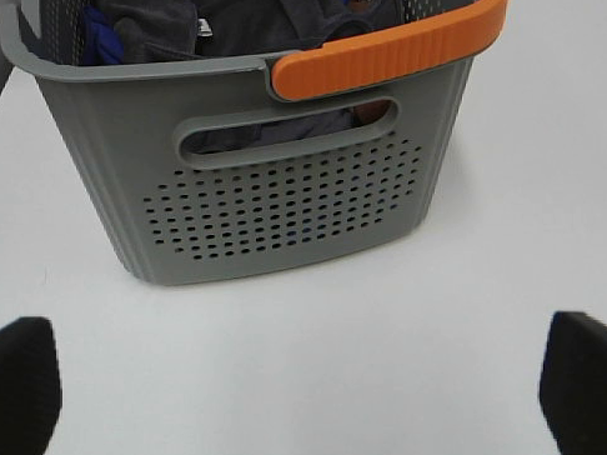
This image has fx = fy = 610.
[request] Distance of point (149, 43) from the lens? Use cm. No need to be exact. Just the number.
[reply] 44
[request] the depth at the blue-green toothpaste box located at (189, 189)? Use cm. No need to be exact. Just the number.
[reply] can't see any blue-green toothpaste box
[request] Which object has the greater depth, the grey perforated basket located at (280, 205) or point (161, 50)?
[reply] point (161, 50)
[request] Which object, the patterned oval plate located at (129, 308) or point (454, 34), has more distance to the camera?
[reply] not in the image
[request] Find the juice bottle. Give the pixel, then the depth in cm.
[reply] juice bottle not visible
